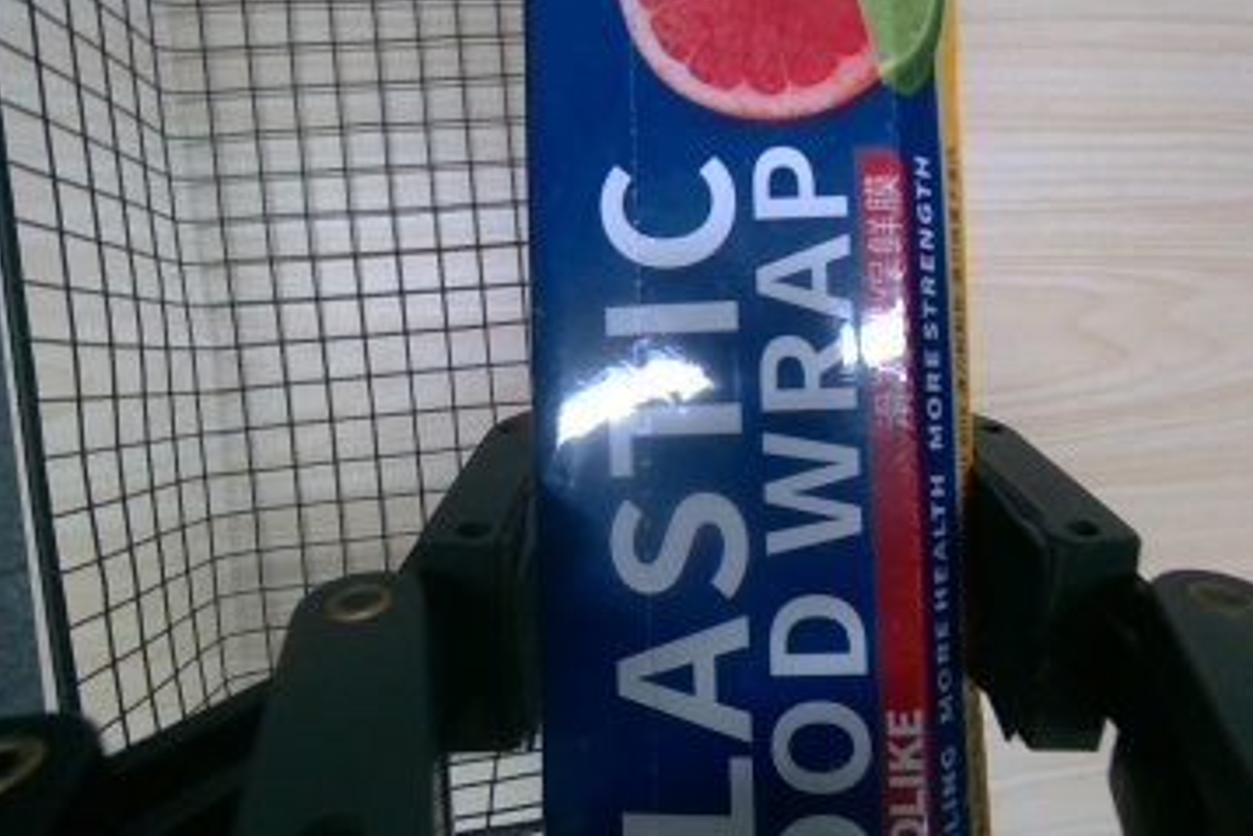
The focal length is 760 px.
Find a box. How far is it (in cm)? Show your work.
Location: (747, 264)
Edges: (538, 420), (965, 408)
Size in the image = √((965 − 538)² + (420 − 408)²) = 427 px
Real size ≈ 4.2 cm
Depth = focal length × real size ÷ size in the image = 760 × 4.2 ÷ 427 = 7.5 cm
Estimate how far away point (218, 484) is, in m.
0.234
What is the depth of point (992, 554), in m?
0.077
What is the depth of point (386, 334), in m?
0.239
